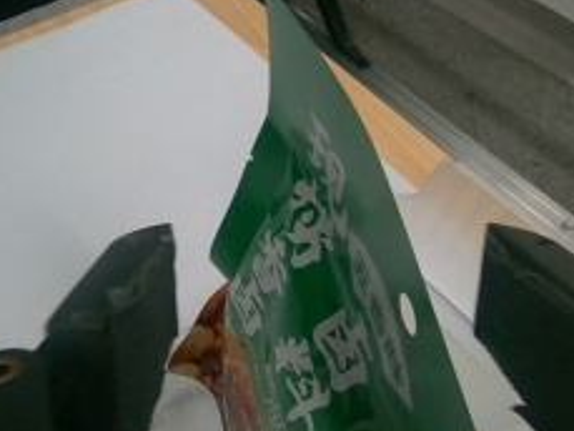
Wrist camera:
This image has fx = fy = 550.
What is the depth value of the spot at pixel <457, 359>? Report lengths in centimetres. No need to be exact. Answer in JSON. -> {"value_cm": 32}
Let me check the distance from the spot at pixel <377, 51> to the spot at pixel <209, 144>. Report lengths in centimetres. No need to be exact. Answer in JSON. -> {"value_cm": 124}
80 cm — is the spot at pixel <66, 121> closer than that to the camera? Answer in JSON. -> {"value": true}
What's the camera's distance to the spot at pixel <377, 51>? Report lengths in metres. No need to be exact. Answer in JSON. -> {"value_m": 1.53}
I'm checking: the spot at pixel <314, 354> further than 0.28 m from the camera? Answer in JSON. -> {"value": false}
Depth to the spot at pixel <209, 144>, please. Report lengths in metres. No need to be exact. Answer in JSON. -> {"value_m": 0.41}
